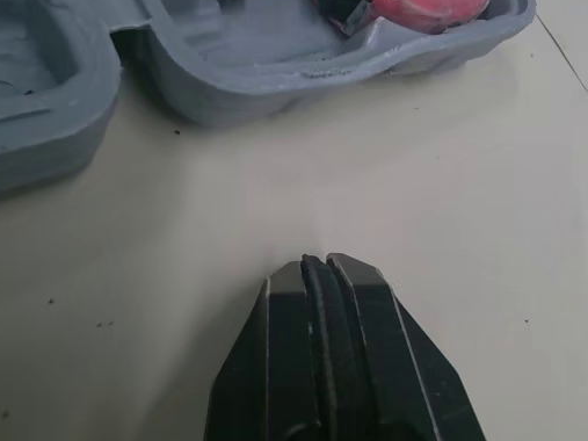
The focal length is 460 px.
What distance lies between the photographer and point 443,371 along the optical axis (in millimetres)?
64

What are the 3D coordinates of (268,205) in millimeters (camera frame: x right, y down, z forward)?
(-6, -3, 105)

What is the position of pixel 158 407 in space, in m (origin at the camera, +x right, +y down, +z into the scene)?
(-0.025, 0.035, 0.085)

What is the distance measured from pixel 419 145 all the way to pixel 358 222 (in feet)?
0.111

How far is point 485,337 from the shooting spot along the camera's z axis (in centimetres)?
11.6

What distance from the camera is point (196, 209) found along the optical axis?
0.098 meters

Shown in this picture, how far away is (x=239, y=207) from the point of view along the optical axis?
0.336ft

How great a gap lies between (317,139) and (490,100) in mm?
72

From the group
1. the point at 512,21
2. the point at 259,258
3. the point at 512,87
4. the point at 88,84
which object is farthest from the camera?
the point at 512,87

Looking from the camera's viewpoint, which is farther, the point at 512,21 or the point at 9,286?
the point at 512,21

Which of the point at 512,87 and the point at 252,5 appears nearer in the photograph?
the point at 252,5

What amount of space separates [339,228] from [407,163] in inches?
1.23

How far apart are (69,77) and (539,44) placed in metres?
0.173

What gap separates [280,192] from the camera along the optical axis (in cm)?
10.8

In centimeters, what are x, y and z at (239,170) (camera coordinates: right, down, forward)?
(-1.3, -1.2, 10.5)

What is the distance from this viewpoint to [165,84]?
0.304ft

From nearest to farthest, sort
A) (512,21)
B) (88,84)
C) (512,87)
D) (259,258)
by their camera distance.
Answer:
1. (88,84)
2. (259,258)
3. (512,21)
4. (512,87)

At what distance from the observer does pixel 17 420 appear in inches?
3.03

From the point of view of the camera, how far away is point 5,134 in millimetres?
68

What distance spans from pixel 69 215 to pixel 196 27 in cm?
5.1

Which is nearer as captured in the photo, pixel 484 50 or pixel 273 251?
pixel 273 251

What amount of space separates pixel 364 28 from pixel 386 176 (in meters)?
0.038

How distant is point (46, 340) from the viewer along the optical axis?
83mm
